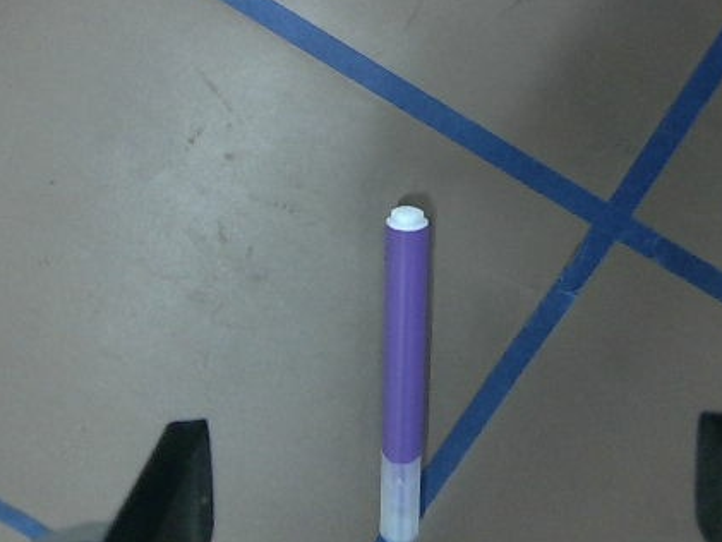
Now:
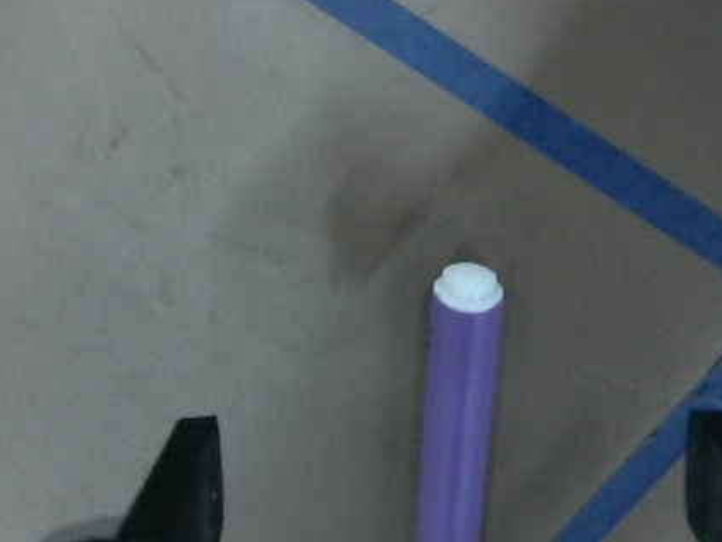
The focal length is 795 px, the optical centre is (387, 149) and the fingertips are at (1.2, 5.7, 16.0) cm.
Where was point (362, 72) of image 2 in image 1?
[339, 93]
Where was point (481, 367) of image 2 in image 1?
[415, 268]
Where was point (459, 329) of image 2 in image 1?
[401, 243]
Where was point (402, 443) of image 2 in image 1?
[372, 330]
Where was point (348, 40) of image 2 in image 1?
[331, 74]
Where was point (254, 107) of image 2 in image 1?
[275, 115]
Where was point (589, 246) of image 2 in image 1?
[480, 193]
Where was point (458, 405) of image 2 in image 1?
[403, 294]
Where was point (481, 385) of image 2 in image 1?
[412, 278]
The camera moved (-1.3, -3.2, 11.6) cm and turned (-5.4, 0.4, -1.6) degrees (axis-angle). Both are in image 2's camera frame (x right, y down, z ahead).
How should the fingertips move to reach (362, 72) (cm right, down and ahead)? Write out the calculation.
Match in image 1: (339, 93)
Lens distortion: small
Corrected for the turn = (339, 93) rotated by (5.4, -0.4, 1.6) degrees = (336, 16)
Parallax in y = 16 - 72 = -56 px
Pixels from centre = 16 - 149 = -133 px
Depth = (focal length * move down - pixels from centre * move ahead) / parallax = (795 * (-3.2) - (-133) * 11.6) / (-56) = (-2544 - (-1542.8)) / (-56) = -1001.2 / (-56) = 17.9 cm
Right of the camera = (x - centre x) * depth / focal length = (362 - 387) * 17.9 / 795 = -0.6 cm
Down from the camera = (y - centre y) * depth / focal length = (72 - 149) * 17.9 / 795 = -1.7 cm
Offset = (right, down, depth) - fingertips = (-0.6, -1.7, 17.9) - (1.2, 5.7, 16.0) = (-1.8, -7.4, 1.9) cm
Is that point where the fingertips would close? no
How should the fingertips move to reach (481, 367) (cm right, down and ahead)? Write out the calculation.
Match in image 1: (415, 268)
Lens distortion: small
Corrected for the turn = (415, 268) rotated by (5.4, -0.4, 1.6) degrees = (407, 193)
Parallax in y = 193 - 367 = -174 px
Pixels from centre = 193 - 149 = 44 px
Depth = (focal length * move down - pixels from centre * move ahead) / parallax = (795 * (-3.2) - 44 * 11.6) / (-174) = (-2544 - 510.4) / (-174) = -3054.4 / (-174) = 17.6 cm
Right of the camera = (x - centre x) * depth / focal length = (481 - 387) * 17.6 / 795 = 2.1 cm
Down from the camera = (y - centre y) * depth / focal length = (367 - 149) * 17.6 / 795 = 4.8 cm
Offset = (right, down, depth) - fingertips = (2.1, 4.8, 17.6) - (1.2, 5.7, 16.0) = (0.9, -0.9, 1.6) cm
Is that point where the fingertips would close? no
